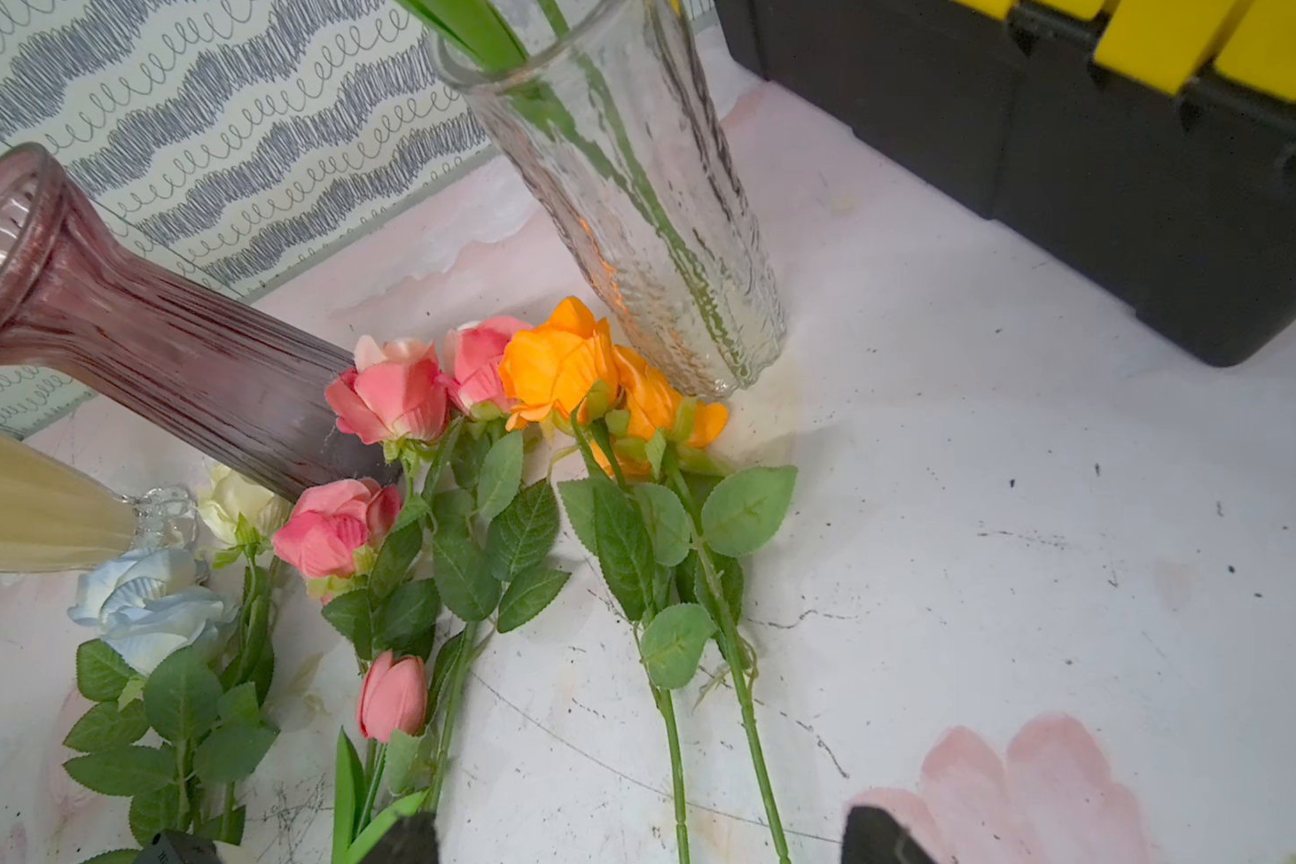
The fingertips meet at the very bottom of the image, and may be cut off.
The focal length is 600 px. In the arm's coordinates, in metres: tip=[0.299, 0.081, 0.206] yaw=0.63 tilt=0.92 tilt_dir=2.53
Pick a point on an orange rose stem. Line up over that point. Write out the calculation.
Orange rose stem: pixel (704, 554)
Going straight down, the gripper lands at: (809, 793)
Offset right in the image ~ -0.029 m
Offset up in the image ~ 0.092 m
Image right, in the arm's axes = (cos(yaw), sin(yaw)) = (cos(0.63), sin(0.63)) = (0.808, 0.589)
Image up, in the arm's axes = (-sin(yaw), cos(yaw)) = (-0.589, 0.808)
Move = offset right * image right + offset up * image up = -0.029 * (0.808, 0.589) + 0.092 * (-0.589, 0.808) = (-0.078, 0.057) m
New position = tip + move = (0.299, 0.081) + (-0.078, 0.057) = (0.221, 0.138) m
Length of the move = sqrt((-0.078)**2 + 0.057**2) = 0.097 m
Lined up to begin with (within 0.02 m)? 0.097 >= 0.02, so no
